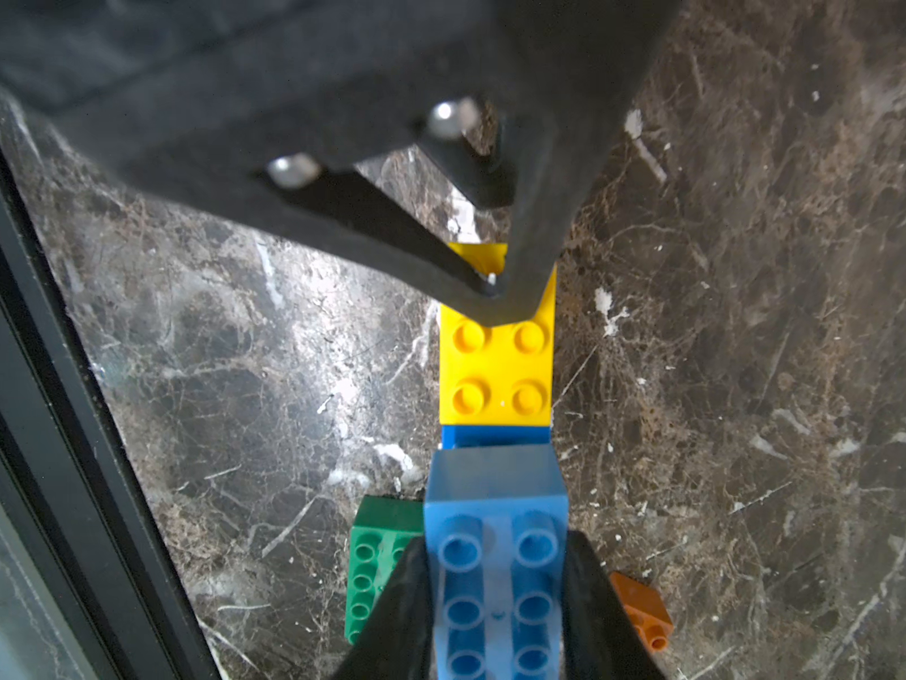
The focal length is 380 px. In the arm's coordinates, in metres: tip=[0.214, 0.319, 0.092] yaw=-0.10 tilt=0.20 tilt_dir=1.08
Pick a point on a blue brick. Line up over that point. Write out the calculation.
Blue brick: at (458, 435)
Spot straight below the gripper: (498, 557)
Error right in the image ~ -0.010 m
Error up in the image ~ 0.020 m
Image right, in the arm's axes = (cos(yaw), sin(yaw)) = (cos(-0.10), sin(-0.10)) = (0.995, -0.100)
Image up, in the arm's axes = (-sin(yaw), cos(yaw)) = (0.100, 0.995)
Move = error right * image right + error up * image up = -0.010 * (0.995, -0.100) + 0.020 * (0.100, 0.995) = (-0.008, 0.021) m
Goal = tip + move = (0.214, 0.319) + (-0.008, 0.021) = (0.206, 0.340) m
Distance to move = sqrt((-0.008)**2 + 0.021**2) = 0.022 m
Lined up before the move (within 0.02 m)? 0.022 >= 0.02, so no
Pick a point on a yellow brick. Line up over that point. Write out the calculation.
Yellow brick: at (495, 362)
Spot straight below the gripper: (498, 557)
Error right in the image ~ 0.001 m
Error up in the image ~ 0.040 m
Image right, in the arm's axes = (cos(yaw), sin(yaw)) = (cos(-0.10), sin(-0.10)) = (0.995, -0.100)
Image up, in the arm's axes = (-sin(yaw), cos(yaw)) = (0.100, 0.995)
Move = error right * image right + error up * image up = 0.001 * (0.995, -0.100) + 0.040 * (0.100, 0.995) = (0.005, 0.040) m
Goal = tip + move = (0.214, 0.319) + (0.005, 0.040) = (0.219, 0.359) m
Distance to move = sqrt(0.005**2 + 0.040**2) = 0.040 m
Lined up before the move (within 0.02 m)? 0.040 >= 0.02, so no
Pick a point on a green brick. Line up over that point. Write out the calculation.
Green brick: at (386, 527)
Spot straight below the gripper: (498, 557)
Error right in the image ~ -0.045 m
Error up in the image ~ -0.047 m (measured parallel to the ground, though from here the point appears above the landing spot)
Image right, in the arm's axes = (cos(yaw), sin(yaw)) = (cos(-0.10), sin(-0.10)) = (0.995, -0.100)
Image up, in the arm's axes = (-sin(yaw), cos(yaw)) = (0.100, 0.995)
Move = error right * image right + error up * image up = -0.045 * (0.995, -0.100) + (-0.047) * (0.100, 0.995) = (-0.049, -0.042) m
Goal = tip + move = (0.214, 0.319) + (-0.049, -0.042) = (0.165, 0.277) m
Distance to move = sqrt((-0.049)**2 + (-0.042)**2) = 0.065 m
Lined up before the move (within 0.02 m)? 0.065 >= 0.02, so no
